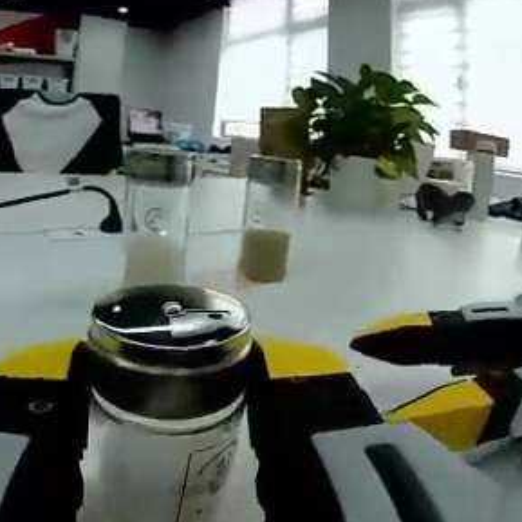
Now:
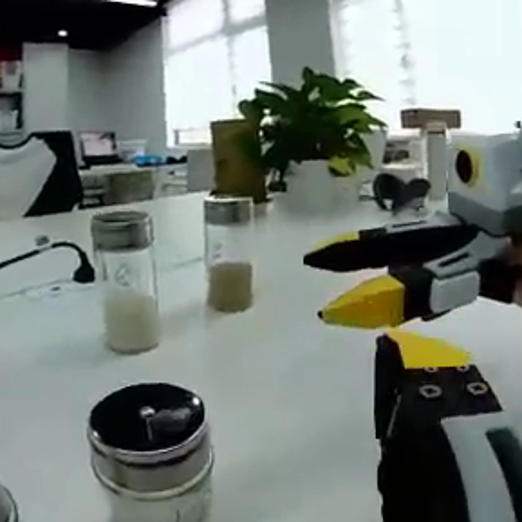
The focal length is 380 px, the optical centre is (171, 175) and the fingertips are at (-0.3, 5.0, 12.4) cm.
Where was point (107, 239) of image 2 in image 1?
[143, 167]
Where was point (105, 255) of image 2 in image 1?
[138, 191]
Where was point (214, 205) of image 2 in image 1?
[260, 161]
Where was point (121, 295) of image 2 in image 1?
[148, 242]
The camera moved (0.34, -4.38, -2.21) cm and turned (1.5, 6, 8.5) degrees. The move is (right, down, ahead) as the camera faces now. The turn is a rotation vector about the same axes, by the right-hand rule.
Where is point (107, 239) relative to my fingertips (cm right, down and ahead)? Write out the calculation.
Match in image 1: (143, 167)
Lens distortion: small
Without the rotation = (143, 167) rotated by (-1.5, -6, -8.5) degrees = (103, 184)
Shift in y = 184 − 239 = -55 px
Pixels from centre = 184 − 175 = 9 px
Depth = (focal length × move down − pixels from centre × move ahead) ÷ shift = (380 × (-4.38) − 9 × (-2.21)) ÷ (-55) = (-1664.4 − (-19.89)) ÷ (-55) = -1644.51 ÷ (-55) = 29.9 cm
Right of the camera = (x − centre x) × depth ÷ focal length = (107 − 171) × 29.9 ÷ 380 = -5.0 cm
Down from the camera = (y − centre y) × depth ÷ focal length = (239 − 175) × 29.9 ÷ 380 = 5.0 cm
From the fingertips = (right, down, depth) − fingertips = (-5.0, 5.0, 29.9) − (-0.3, 5.0, 12.4) = (-4.7, 0.0, 17.5) cm
Between the fingers? no
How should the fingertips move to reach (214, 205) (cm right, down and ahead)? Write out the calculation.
Match in image 1: (260, 161)
Lens distortion: small
Without the rotation = (260, 161) rotated by (-1.5, -6, -8.5) degrees = (217, 161)
Shift in y = 161 − 205 = -44 px
Pixels from centre = 161 − 175 = -14 px
Depth = (focal length × move down − pixels from centre × move ahead) ÷ shift = (380 × (-4.38) − (-14) × (-2.21)) ÷ (-44) = (-1664.4 − 30.94) ÷ (-44) = -1695.34 ÷ (-44) = 38.5 cm
Right of the camera = (x − centre x) × depth ÷ focal length = (214 − 171) × 38.5 ÷ 380 = 4.4 cm
Down from the camera = (y − centre y) × depth ÷ focal length = (205 − 175) × 38.5 ÷ 380 = 3.0 cm
From the fingertips = (right, down, depth) − fingertips = (4.4, 3.0, 38.5) − (-0.3, 5.0, 12.4) = (4.7, -2.0, 26.1) cm
Between the fingers? no
